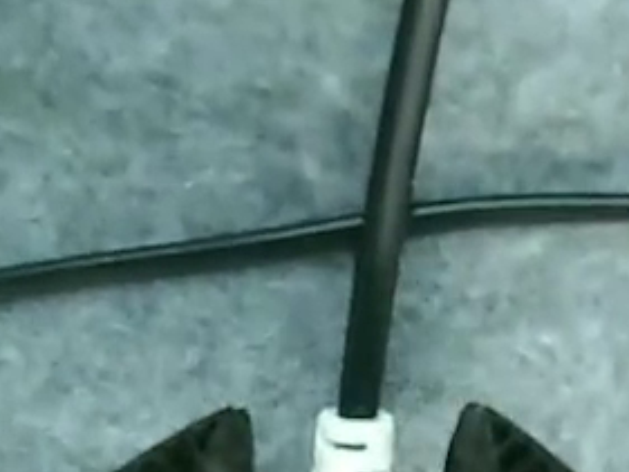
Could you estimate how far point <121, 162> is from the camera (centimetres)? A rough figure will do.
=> Point <121, 162> sits about 13 centimetres away.
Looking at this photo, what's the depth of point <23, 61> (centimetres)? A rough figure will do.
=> Somewhere near 13 centimetres.
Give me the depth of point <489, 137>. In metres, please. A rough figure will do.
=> Point <489, 137> sits about 0.12 metres away.
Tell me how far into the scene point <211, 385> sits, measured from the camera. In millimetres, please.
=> Approximately 133 millimetres.
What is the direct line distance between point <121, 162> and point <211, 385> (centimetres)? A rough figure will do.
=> I get 3 centimetres.
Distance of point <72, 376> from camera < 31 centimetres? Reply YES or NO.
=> YES
